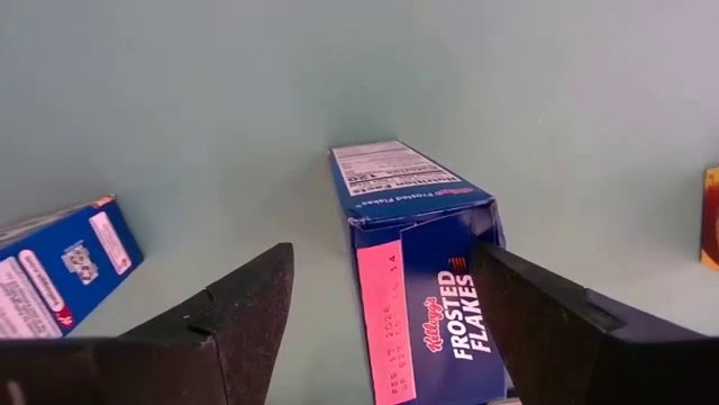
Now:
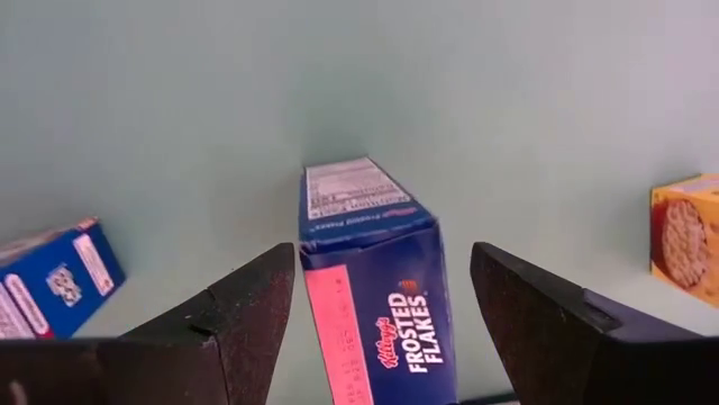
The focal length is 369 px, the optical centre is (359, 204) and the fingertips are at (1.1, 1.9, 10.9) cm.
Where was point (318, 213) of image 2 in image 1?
[360, 189]
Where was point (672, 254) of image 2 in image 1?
out of view
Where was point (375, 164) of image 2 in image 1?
[408, 147]
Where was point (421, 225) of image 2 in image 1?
[479, 204]
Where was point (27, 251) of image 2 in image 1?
[42, 227]
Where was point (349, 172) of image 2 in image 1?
[382, 153]
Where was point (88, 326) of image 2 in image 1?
[105, 305]
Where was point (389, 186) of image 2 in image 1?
[431, 166]
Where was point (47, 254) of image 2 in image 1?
[62, 231]
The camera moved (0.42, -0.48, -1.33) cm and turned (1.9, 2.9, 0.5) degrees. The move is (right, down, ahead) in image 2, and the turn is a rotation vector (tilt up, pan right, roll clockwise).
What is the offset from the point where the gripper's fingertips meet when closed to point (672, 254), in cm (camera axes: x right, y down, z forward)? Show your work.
In image 1: out of view, so can't triangulate
Estimated depth ≈ 25.3 cm
Right of the camera ≈ 21.8 cm
Down from the camera ≈ 3.5 cm
From the fingertips = (right, down, depth) - fingertips = (21.8, 3.5, 25.3) - (1.1, 1.9, 10.9) = (20.7, 1.6, 14.4) cm
Would the fingertips close on that exact spot? no
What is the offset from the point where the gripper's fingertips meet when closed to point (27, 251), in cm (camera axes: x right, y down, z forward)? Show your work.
In image 1: (42, 227)
Lens distortion: small
Without the rotation = (42, 227) rotated by (-1.9, -2.9, -0.5) degrees = (7, 244)
Shift in x = 7 - 27 = -20 px
Pixels from centre = 7 - 359 = -352 px
Depth = (focal length · move right - pixels from centre · move ahead) / shift = (369 · 0.42 - (-352) · (-1.33)) / (-20) = (154.98 - 468.16) / (-20) = -313.18 / (-20) = 15.7 cm
Right of the camera ≈ -14.3 cm
Down from the camera ≈ 2.0 cm
From the fingertips = (right, down, depth) - fingertips = (-14.3, 2.0, 15.7) - (1.1, 1.9, 10.9) = (-15.4, 0.1, 4.8) cm
Would the fingertips close on that exact spot? no
